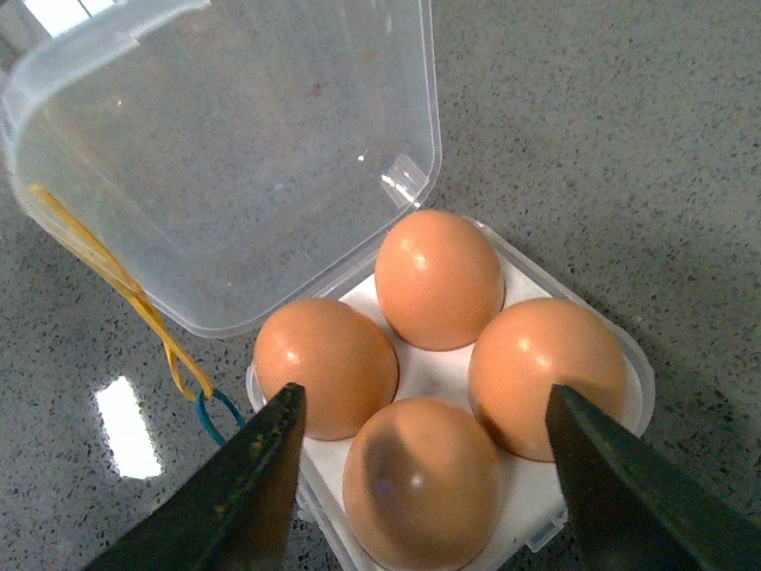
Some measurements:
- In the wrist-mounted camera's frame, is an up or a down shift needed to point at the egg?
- Down.
